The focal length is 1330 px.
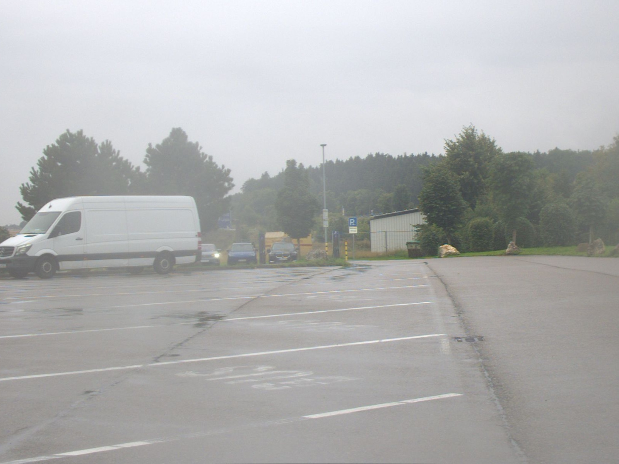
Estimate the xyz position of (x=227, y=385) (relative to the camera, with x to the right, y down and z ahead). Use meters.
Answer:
(-0.68, 1.27, 11.00)

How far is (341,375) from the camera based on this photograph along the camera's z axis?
1178cm

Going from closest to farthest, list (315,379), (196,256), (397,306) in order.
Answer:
(315,379), (397,306), (196,256)

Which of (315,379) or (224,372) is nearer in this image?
(315,379)

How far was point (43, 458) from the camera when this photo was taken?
7.93 meters

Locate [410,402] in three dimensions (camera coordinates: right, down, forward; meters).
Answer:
(0.76, 1.27, 9.94)

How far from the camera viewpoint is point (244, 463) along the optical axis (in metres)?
7.77

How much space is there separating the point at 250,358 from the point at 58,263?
2857cm

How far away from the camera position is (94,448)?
8.36 meters

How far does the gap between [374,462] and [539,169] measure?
2511 inches

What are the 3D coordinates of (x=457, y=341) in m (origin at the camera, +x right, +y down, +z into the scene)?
(1.65, 1.22, 14.84)

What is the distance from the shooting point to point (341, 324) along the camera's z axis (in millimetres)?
16749

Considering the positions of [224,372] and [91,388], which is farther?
[224,372]

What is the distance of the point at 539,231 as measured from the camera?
236 ft

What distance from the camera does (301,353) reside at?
539 inches

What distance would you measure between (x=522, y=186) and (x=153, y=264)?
3215cm

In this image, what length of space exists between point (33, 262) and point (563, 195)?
41.7 m

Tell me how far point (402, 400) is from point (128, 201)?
3317 cm

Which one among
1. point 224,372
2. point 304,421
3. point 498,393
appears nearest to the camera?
point 304,421

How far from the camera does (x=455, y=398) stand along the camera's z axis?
32.8 ft

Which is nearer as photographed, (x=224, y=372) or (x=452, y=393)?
(x=452, y=393)

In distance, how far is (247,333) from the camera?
15807 mm

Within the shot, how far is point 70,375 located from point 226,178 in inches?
1585
